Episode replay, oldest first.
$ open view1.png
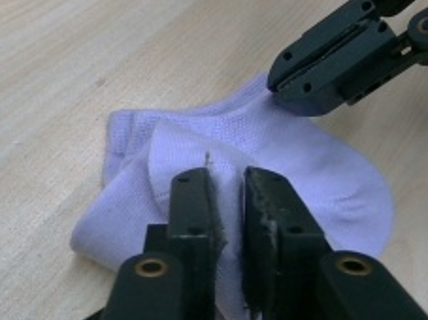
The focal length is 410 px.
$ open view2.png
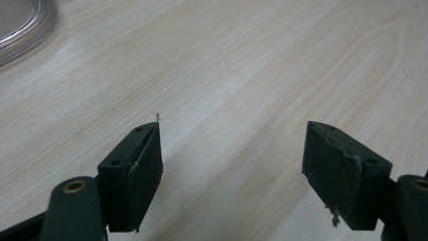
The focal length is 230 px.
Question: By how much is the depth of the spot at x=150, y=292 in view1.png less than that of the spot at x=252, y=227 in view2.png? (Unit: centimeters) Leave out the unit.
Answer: 4.9

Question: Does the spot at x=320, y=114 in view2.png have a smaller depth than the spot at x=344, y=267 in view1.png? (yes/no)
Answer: no

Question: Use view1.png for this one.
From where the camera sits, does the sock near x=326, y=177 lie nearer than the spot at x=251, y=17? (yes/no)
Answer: yes

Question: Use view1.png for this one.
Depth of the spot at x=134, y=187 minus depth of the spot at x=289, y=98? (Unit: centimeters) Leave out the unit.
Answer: -3.2

